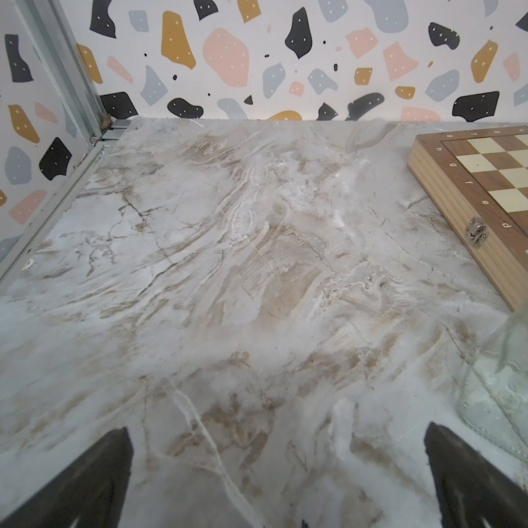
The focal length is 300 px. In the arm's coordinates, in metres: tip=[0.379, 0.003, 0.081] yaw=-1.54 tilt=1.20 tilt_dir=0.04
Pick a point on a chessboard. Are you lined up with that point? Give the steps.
Chessboard: pixel (496, 177)
Spot straight below the gripper: (281, 484)
Gap right in the image ≈ 0.184 m
Gap up in the image ≈ 0.200 m
Image right, in the arm's axes = (cos(yaw), sin(yaw)) = (cos(-1.54), sin(-1.54)) = (0.031, -1.000)
Image up, in the arm's axes = (-sin(yaw), cos(yaw)) = (1.000, 0.031)
Move = gap right × image right + gap up × image up = 0.184 × (0.031, -1.000) + 0.200 × (1.000, 0.031) = (0.206, -0.178) m
Target = tip + move = (0.379, 0.003) + (0.206, -0.178) = (0.585, -0.175) m
Length of the move = √(0.206² + (-0.178)²) = 0.272 m
Lined up (within 0.02 m)? 0.272 ≥ 0.02, so no
